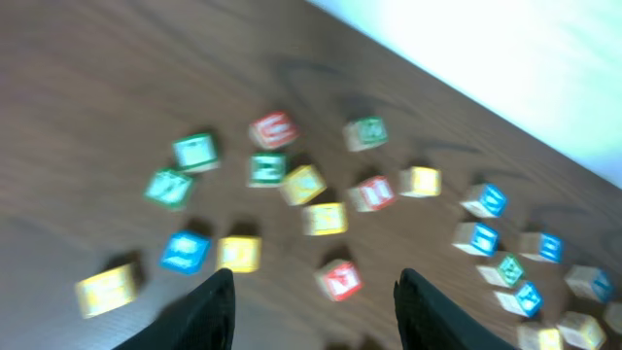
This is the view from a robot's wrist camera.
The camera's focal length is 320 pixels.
Prompt: Which direction, left or right in the image, do you nudge the blue-framed cube at (185,254) to move it farther from the acorn cube at (484,203)?
Response: left

Prompt: Suppose a gust pushed the blue-framed cube at (185,254) leftward in the camera's view. Would that bring it nearer to the acorn cube at (484,203) side to side?
Response: no

